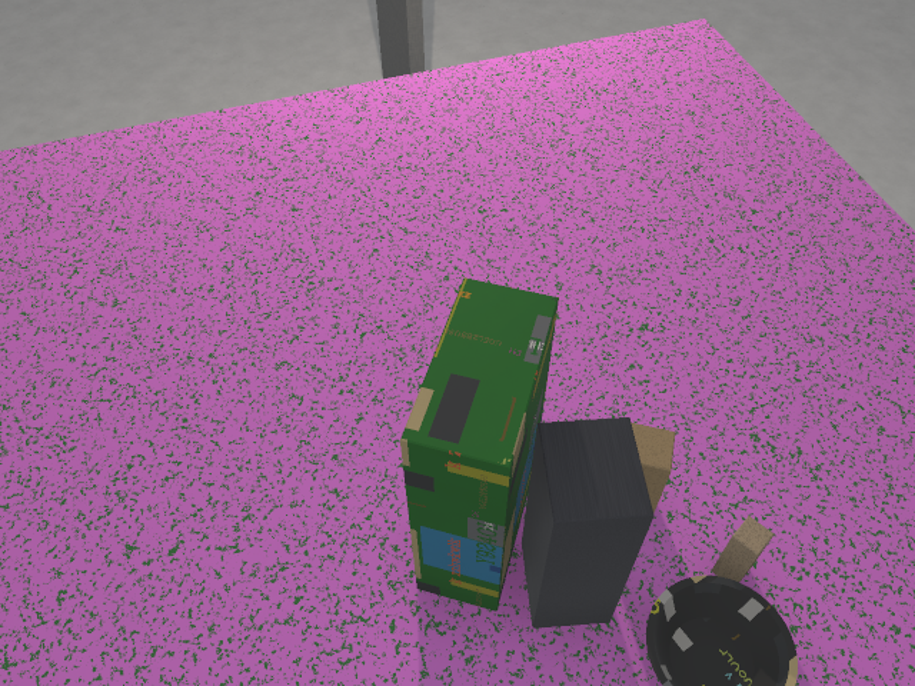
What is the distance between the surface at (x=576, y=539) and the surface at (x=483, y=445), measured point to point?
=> ~8 centimetres.
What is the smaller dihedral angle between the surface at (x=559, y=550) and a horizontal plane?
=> ~90°.
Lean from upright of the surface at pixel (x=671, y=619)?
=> ~32°.
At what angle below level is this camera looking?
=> ~51°.
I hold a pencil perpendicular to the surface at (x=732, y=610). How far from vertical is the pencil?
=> ~57°.
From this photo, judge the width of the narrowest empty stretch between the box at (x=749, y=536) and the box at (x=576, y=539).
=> ~7 centimetres.
